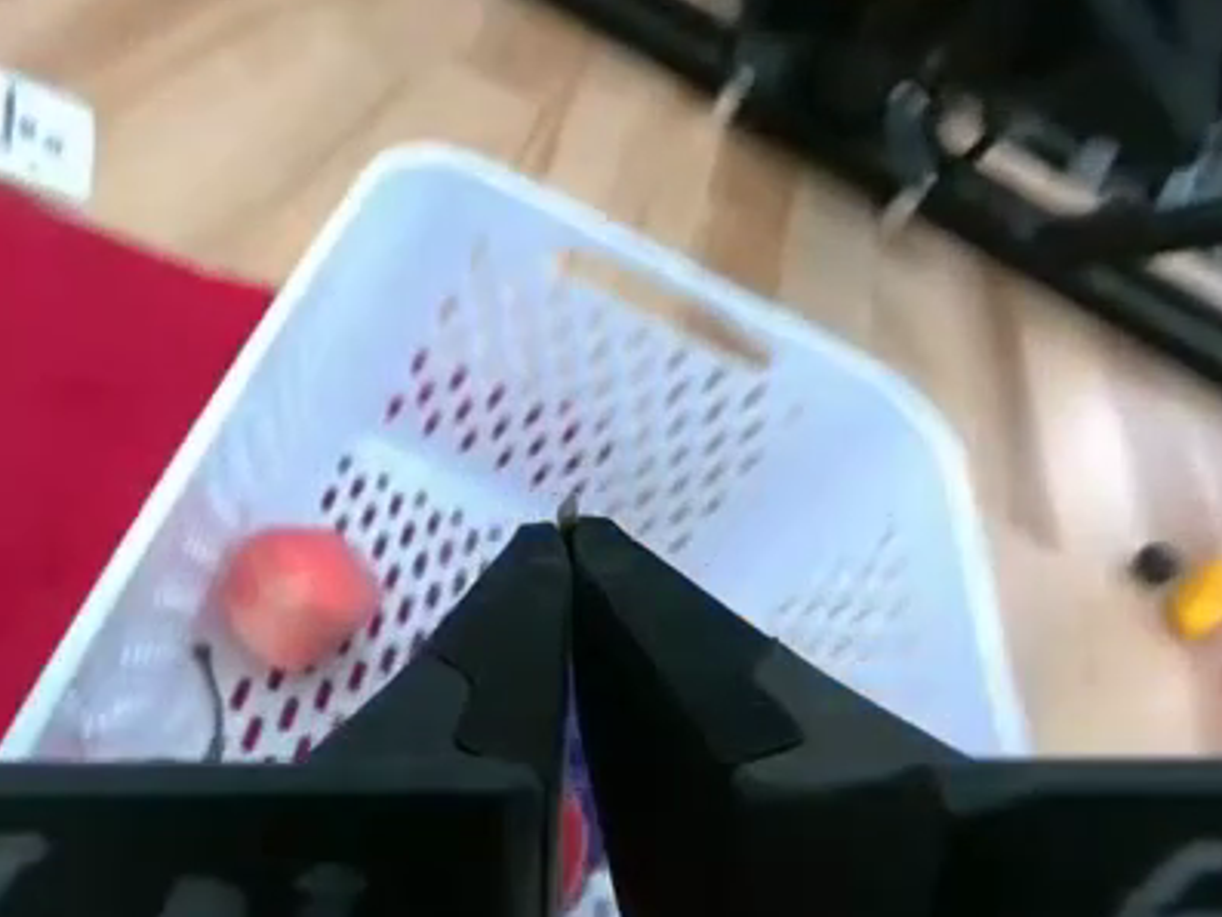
How wide does the hand have to open to take the small red fruit seen at (297, 592)? -> 1.2 in
What's the z-distance of the small red fruit seen at (297, 592) from the camera? -> 8.2 in
